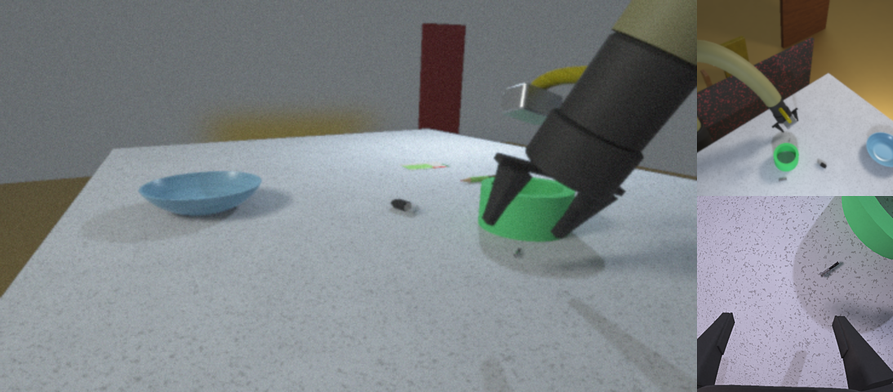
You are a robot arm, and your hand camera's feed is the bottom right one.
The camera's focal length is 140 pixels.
You're trying to reach the bolt at (828, 269). Move left or right?
=> Right.
What forward distance along the tool axis separates the fingertips from the bolt at (828, 269)? Give it in centimetres.
=> 4.0 centimetres.
